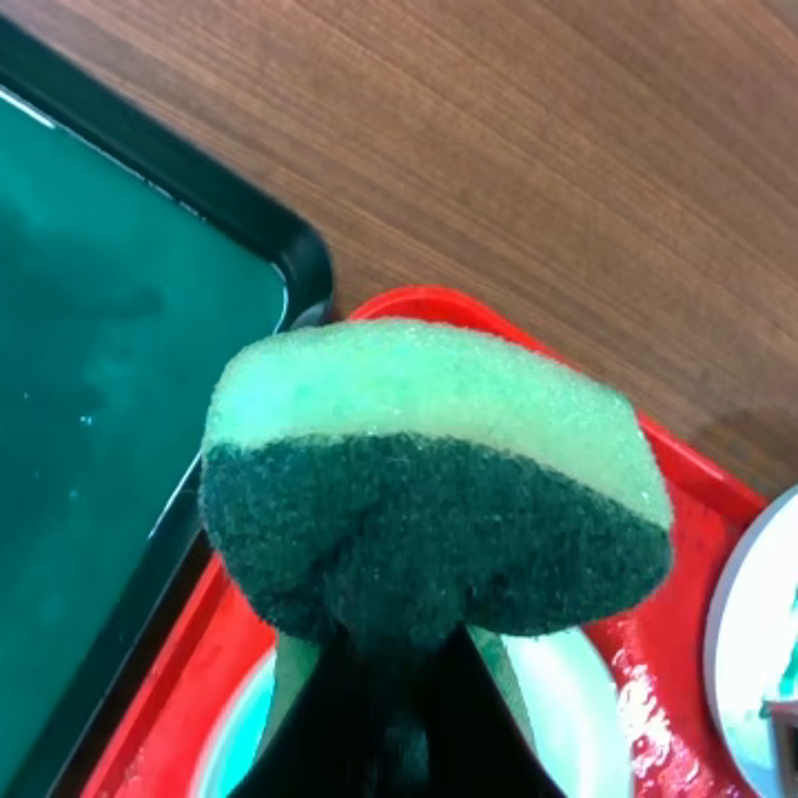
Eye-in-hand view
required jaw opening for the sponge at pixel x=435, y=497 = 1.4 inches.
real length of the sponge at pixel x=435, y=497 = 2.0 inches.
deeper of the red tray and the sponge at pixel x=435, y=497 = The red tray.
